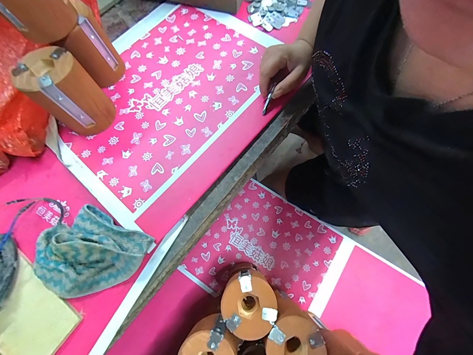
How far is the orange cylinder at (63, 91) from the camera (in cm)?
31.4
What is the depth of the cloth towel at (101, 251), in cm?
26.3
